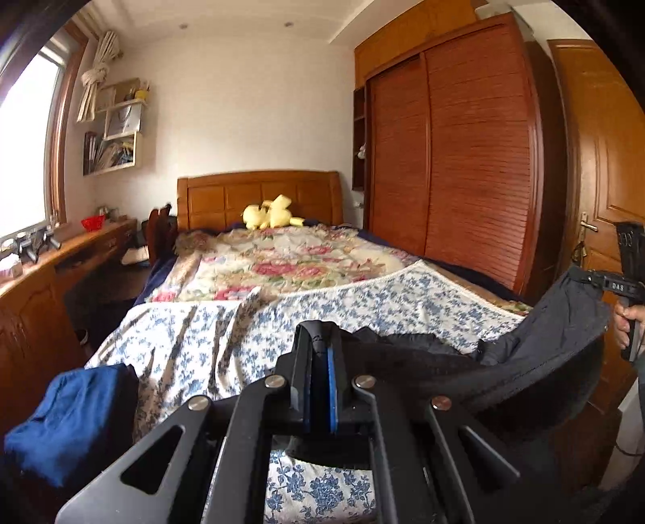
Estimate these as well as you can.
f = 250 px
Operator: How far does the camera sit from the surface at 243,89? No need to be exact.
Robot: About 1.7 m
Operator: distance camera the surface at 464,179
No need to be exact.
Robot: About 1.1 m
Operator: Please report the distance between the lens and the surface at 263,222. No need to be exact.
Robot: About 1.8 m
Operator: the camera and the surface at 409,85 less than 0.5 m apart?
Robot: No
Operator: The surface at 428,309 is how far from the camera? No need to be exact.
Robot: About 0.8 m
